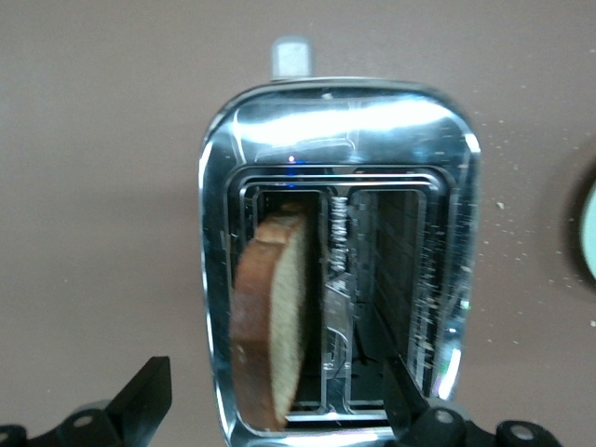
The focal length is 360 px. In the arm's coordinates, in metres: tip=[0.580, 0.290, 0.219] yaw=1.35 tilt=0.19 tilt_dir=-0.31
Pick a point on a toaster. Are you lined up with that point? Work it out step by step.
Toaster: at (379, 153)
Spot straight below the gripper: (278, 363)
Offset right in the picture ≈ 0.050 m
Offset up in the picture ≈ 0.090 m
Picture right, in the arm's axes = (cos(yaw), sin(yaw)) = (cos(1.35), sin(1.35)) = (0.219, 0.976)
Picture up, in the arm's axes = (-sin(yaw), cos(yaw)) = (-0.976, 0.219)
Move = offset right × picture right + offset up × picture up = 0.050 × (0.219, 0.976) + 0.090 × (-0.976, 0.219) = (-0.077, 0.069) m
Goal = tip + move = (0.580, 0.290) + (-0.077, 0.069) = (0.503, 0.359) m
Length of the move = √((-0.077)² + 0.069²) = 0.103 m
Lined up (within 0.02 m)? 0.103 ≥ 0.02, so no
